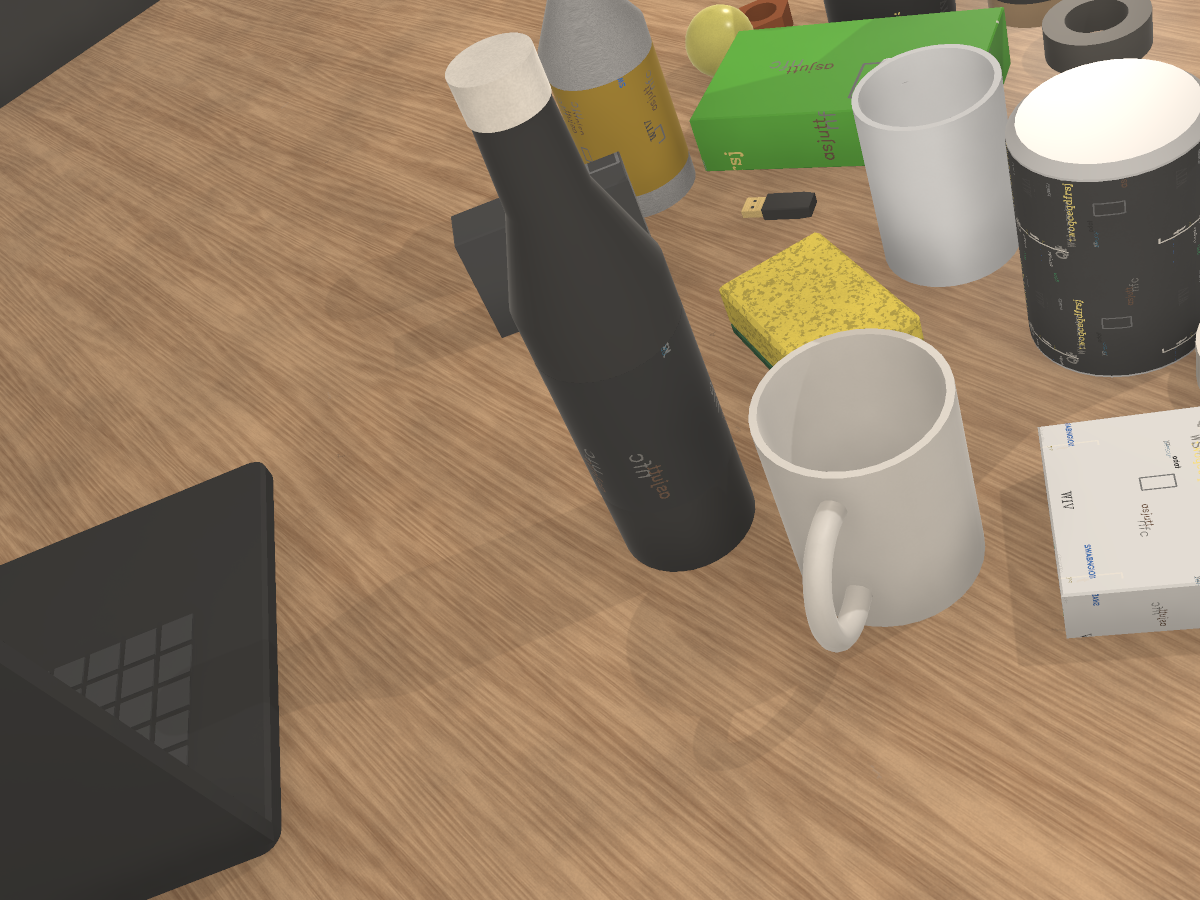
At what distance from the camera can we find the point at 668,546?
0.531 meters

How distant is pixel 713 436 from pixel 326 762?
211mm

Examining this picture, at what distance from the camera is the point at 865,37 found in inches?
27.92

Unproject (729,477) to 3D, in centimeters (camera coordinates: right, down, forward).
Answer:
(5.3, 1.1, 52.3)

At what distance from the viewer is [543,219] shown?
43.0cm

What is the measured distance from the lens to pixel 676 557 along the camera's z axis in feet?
1.757

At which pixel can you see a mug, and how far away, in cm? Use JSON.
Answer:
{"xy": [882, 508], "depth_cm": 44.1}

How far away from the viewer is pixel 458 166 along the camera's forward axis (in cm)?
83.3

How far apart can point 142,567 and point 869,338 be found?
0.383 meters

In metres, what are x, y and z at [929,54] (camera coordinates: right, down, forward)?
(0.151, -0.181, 0.587)

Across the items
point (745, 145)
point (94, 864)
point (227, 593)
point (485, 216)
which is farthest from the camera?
point (745, 145)

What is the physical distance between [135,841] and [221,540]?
18.9cm

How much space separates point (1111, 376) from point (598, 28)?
0.307 m

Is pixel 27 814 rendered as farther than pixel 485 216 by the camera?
No

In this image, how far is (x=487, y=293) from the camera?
0.671 meters

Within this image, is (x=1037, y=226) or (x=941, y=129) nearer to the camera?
(x=1037, y=226)

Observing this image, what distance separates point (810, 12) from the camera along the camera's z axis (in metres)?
0.819

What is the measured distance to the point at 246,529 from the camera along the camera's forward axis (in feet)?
2.087
